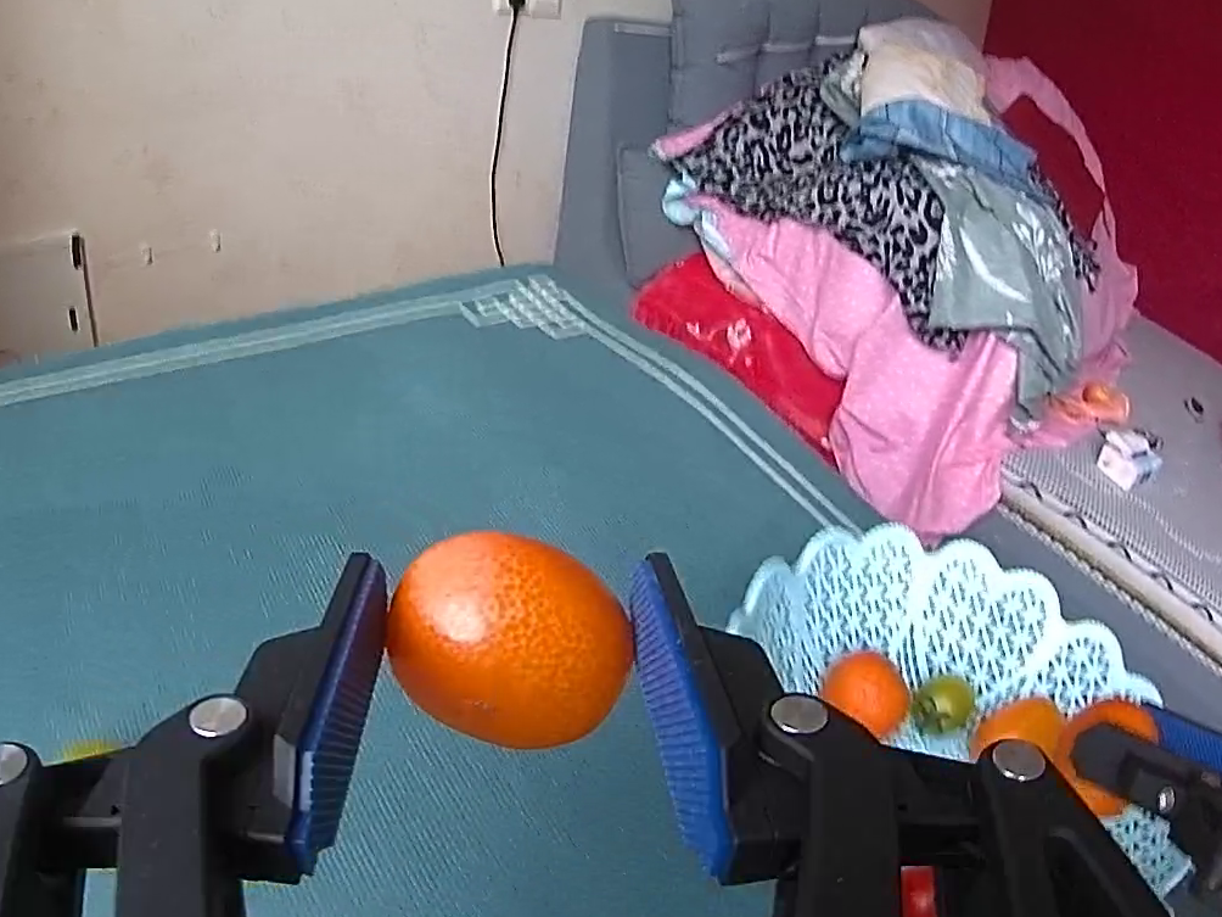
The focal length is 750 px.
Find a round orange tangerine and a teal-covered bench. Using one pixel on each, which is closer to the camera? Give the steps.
Round orange tangerine: pixel (509, 638), depth: about 11.0 cm
Teal-covered bench: pixel (26, 516), depth: about 30.1 cm
Compare the depths: 11.0 < 30.1
Answer: round orange tangerine
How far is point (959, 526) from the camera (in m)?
1.093
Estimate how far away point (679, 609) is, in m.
0.104
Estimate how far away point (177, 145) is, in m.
1.245
